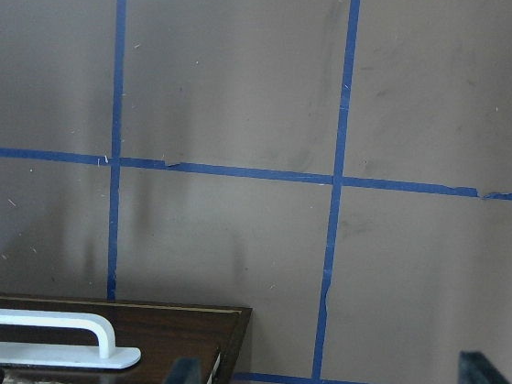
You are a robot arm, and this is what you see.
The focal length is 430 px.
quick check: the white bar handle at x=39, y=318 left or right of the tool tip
I'm going with left.
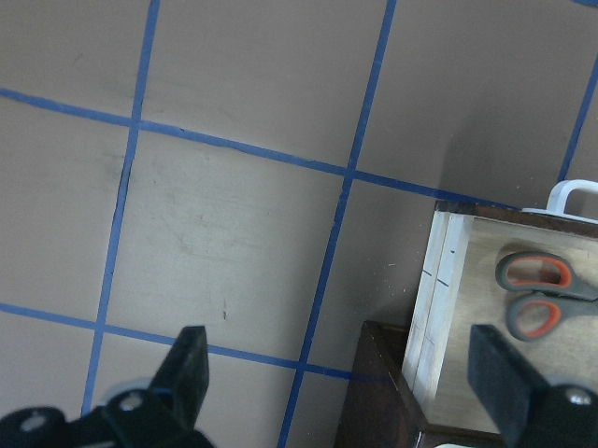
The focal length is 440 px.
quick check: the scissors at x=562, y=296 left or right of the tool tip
I'm going with right.
